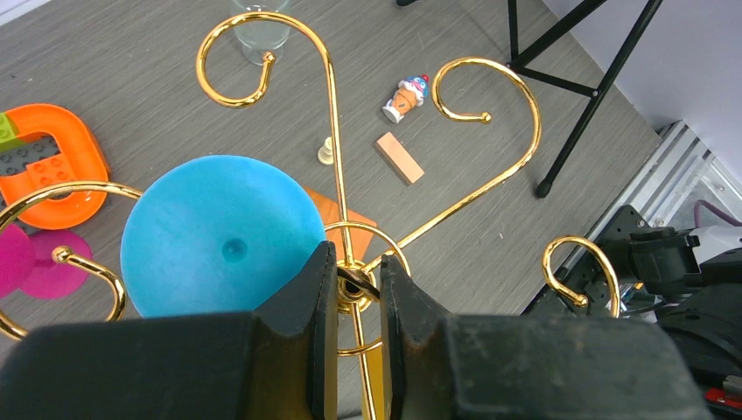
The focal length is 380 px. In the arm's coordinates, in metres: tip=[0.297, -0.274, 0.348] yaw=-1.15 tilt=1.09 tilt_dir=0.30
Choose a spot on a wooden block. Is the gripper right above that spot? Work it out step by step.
Wooden block: at (393, 150)
Going straight down, the gripper lands at: (307, 280)
Error right in the picture ≈ 0.108 m
Error up in the picture ≈ 0.172 m
Picture right, in the arm's axes = (cos(yaw), sin(yaw)) = (cos(-1.15), sin(-1.15)) = (0.408, -0.913)
Picture up, in the arm's axes = (-sin(yaw), cos(yaw)) = (0.913, 0.408)
Move = error right × picture right + error up × picture up = 0.108 × (0.408, -0.913) + 0.172 × (0.913, 0.408) = (0.201, -0.028) m
New position = tip + move = (0.297, -0.274) + (0.201, -0.028) = (0.498, -0.302) m
Distance to move = √(0.201² + (-0.028)²) = 0.203 m
Lined up (within 0.02 m)? 0.203 ≥ 0.02, so no
